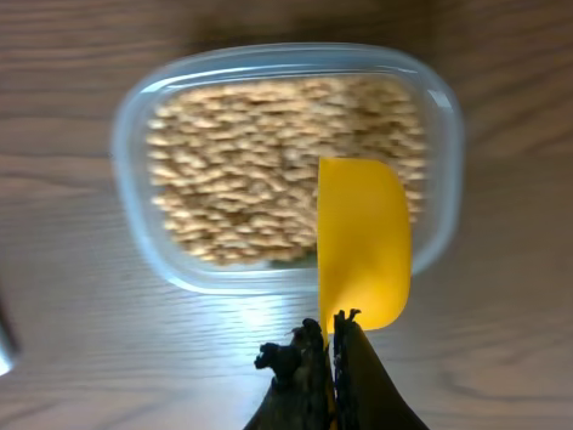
Which is closer to where the photo was taken from, point [527, 131] or point [333, 106]? Use a full sentence.
Answer:
Of point [527, 131] and point [333, 106], the camera is closer to point [333, 106].
How far away from the viewer does point [568, 105] sit? Use a full sentence.
Answer:
Point [568, 105] lies at roughly 9 inches from the camera.
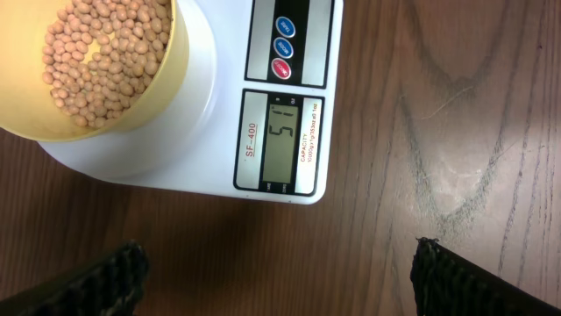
How far away from the viewer does point [312, 49] sit? Use a full sentence.
Answer:
Point [312, 49] lies at roughly 8 inches from the camera.
